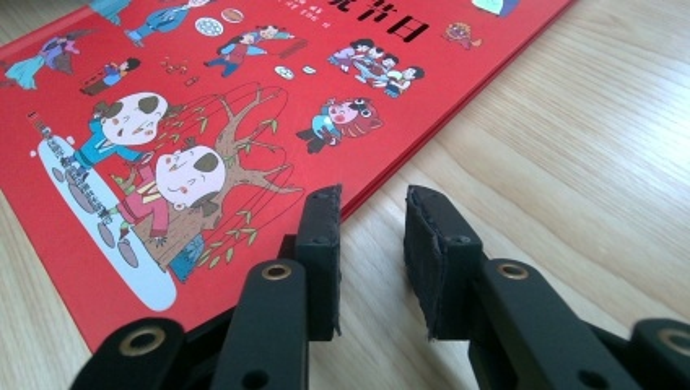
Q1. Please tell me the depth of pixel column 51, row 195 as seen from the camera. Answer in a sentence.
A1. From the viewpoint of this photo, pixel column 51, row 195 is 0.112 metres away.

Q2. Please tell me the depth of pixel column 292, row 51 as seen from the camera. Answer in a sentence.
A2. From the viewpoint of this photo, pixel column 292, row 51 is 0.153 metres away.

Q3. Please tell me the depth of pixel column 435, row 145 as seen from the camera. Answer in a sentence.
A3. From the viewpoint of this photo, pixel column 435, row 145 is 0.128 metres away.

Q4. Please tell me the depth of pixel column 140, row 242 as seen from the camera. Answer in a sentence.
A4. From the viewpoint of this photo, pixel column 140, row 242 is 0.100 metres away.

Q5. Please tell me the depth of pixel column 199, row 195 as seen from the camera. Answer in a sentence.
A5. From the viewpoint of this photo, pixel column 199, row 195 is 0.107 metres away.

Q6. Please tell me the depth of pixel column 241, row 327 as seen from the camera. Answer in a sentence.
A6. From the viewpoint of this photo, pixel column 241, row 327 is 0.052 metres away.

